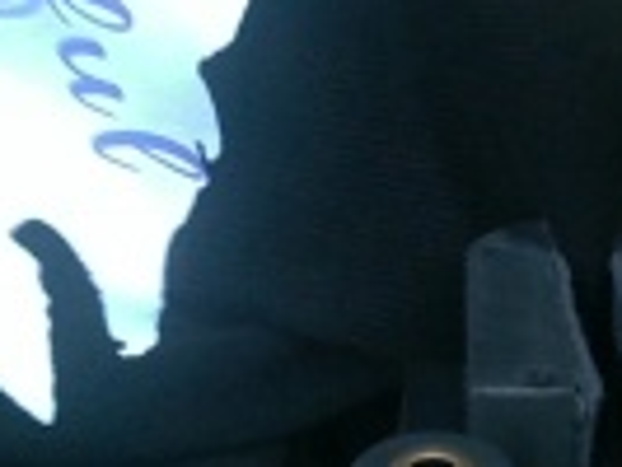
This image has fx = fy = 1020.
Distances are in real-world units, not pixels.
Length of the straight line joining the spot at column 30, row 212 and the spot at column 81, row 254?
around 1.2 centimeters

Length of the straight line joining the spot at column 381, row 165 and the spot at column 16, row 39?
around 7.1 centimeters

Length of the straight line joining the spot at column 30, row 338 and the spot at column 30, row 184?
around 2.4 centimeters

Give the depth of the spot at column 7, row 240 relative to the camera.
around 15.1 centimeters

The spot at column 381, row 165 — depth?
around 12.1 centimeters

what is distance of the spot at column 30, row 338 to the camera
around 14.2 centimeters

